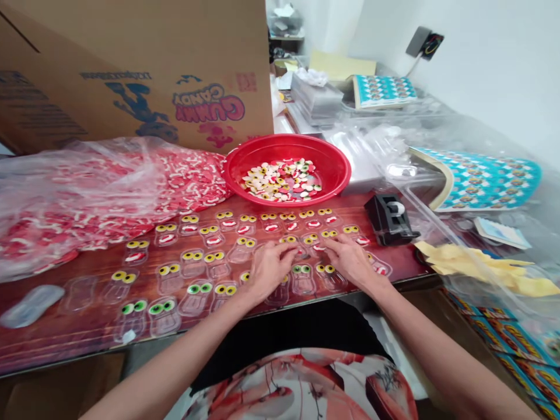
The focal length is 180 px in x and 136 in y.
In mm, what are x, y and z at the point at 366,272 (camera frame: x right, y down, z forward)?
(147, 141, 295)

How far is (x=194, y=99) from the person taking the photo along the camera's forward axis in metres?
0.468

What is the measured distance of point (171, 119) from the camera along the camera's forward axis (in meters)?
0.509

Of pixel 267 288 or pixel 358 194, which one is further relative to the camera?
pixel 358 194

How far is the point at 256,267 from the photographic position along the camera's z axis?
0.311 m

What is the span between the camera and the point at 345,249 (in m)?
0.313

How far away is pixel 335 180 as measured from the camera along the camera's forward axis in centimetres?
48.3

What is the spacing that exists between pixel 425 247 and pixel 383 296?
220mm

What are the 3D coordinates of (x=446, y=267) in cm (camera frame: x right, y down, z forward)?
(33.9, 15.4, 34.0)

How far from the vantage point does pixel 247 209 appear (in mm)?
492

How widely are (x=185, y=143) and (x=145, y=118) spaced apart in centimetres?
10.8

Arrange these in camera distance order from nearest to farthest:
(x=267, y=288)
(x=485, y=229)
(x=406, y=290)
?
(x=267, y=288) < (x=485, y=229) < (x=406, y=290)

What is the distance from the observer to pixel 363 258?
1.033 feet

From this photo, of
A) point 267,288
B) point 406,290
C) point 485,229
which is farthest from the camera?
point 406,290

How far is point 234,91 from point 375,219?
52.6 centimetres

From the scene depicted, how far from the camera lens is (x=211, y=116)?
510mm

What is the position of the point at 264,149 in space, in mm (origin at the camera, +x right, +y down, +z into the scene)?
(-43, -228, 538)

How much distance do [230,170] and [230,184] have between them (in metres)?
0.050

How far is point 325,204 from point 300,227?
11.6 centimetres

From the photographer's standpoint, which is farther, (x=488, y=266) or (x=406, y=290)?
(x=406, y=290)

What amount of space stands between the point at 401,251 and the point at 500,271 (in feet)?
0.518

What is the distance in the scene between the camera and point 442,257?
0.354 meters
